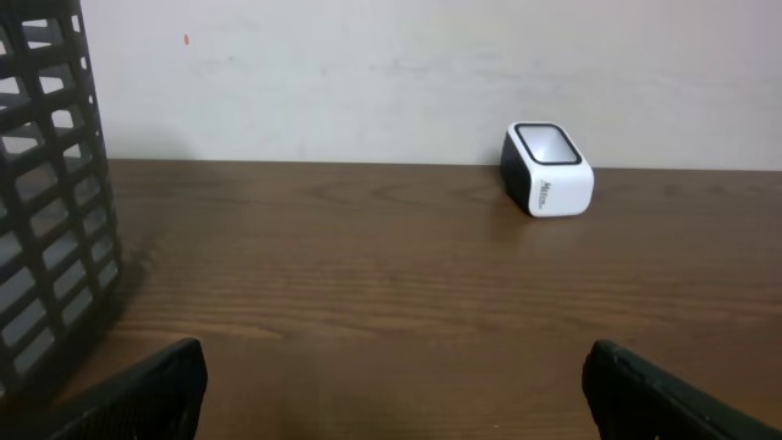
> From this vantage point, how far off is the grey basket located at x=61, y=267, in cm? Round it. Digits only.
24
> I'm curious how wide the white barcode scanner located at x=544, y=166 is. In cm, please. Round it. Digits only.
12
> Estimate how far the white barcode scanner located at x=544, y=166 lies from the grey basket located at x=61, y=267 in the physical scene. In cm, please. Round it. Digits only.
47
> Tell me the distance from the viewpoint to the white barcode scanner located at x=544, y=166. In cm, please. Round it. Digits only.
48
